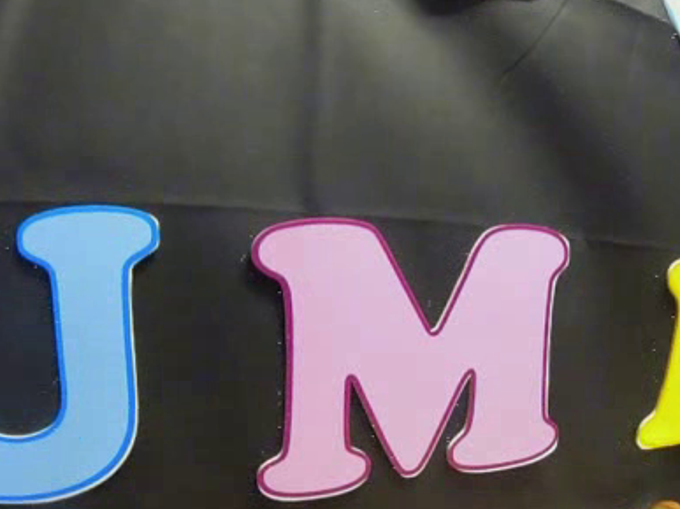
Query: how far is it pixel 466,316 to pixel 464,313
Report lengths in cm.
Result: 0.5
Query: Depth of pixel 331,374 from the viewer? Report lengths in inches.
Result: 21.1
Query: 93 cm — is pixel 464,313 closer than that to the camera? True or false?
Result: True
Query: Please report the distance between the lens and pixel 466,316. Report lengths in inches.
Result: 22.6
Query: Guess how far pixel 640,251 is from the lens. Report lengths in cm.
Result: 62.7
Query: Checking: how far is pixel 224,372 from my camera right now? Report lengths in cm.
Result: 50.9
